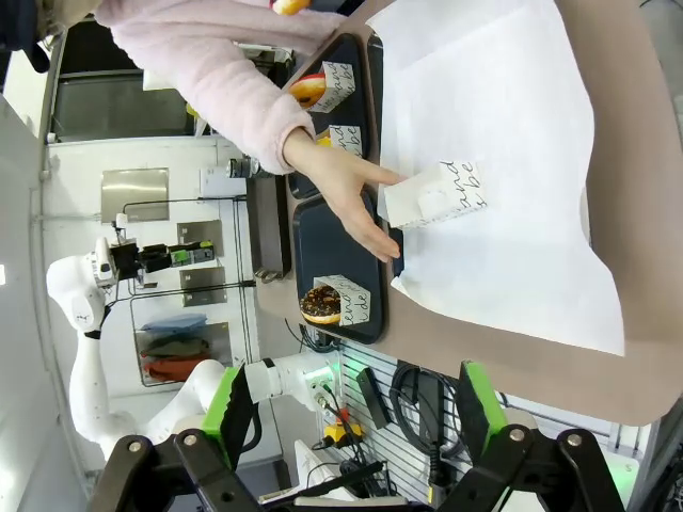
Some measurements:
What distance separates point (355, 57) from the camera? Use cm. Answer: 58.6
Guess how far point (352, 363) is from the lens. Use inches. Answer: 39.5
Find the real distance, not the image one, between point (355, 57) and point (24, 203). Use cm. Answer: 407.6
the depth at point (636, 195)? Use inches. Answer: 9.9
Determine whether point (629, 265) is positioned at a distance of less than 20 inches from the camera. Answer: Yep
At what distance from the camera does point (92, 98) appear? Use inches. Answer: 140.9
